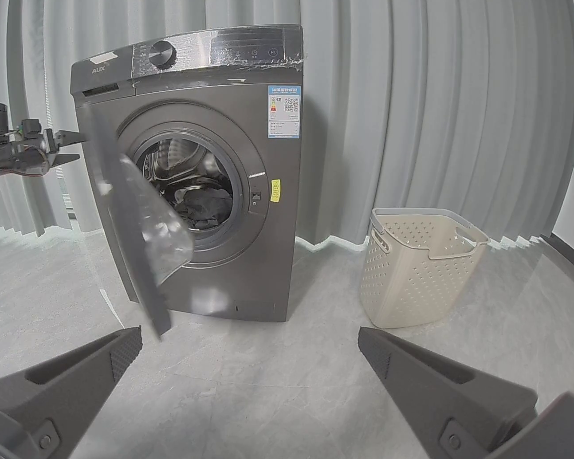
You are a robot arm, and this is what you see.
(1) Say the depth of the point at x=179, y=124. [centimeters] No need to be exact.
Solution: approx. 45 centimeters
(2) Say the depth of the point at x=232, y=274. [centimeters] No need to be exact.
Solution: approx. 65 centimeters
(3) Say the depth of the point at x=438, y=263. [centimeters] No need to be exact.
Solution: approx. 64 centimeters
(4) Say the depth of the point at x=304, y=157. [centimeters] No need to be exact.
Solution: approx. 101 centimeters
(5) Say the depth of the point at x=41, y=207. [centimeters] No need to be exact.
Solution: approx. 92 centimeters
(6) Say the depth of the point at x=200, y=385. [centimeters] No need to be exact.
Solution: approx. 54 centimeters
